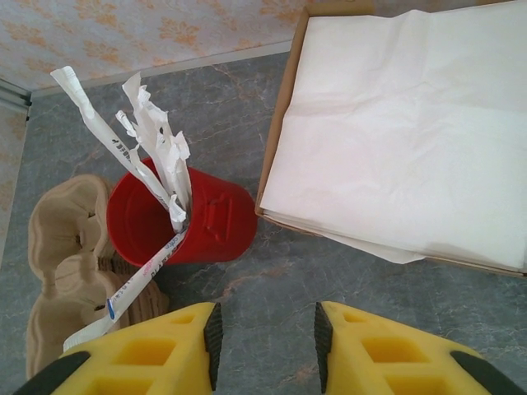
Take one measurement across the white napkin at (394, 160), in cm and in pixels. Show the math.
Actual size ≈ 21.1 cm
Endpoints: (394, 18), (394, 261)
Apparent size = 261 - 18 = 243 px
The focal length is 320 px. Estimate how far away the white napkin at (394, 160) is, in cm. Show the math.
Depth = focal length × actual size / apparent size = 320 × 21.1 / 243 = 27.8 cm
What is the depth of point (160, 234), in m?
0.336
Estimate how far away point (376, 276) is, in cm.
29.5
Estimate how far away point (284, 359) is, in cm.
31.8
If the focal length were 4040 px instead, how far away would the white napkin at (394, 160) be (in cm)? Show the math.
Depth = focal length × actual size / apparent size = 4040 × 21.1 / 243 = 350.8 cm
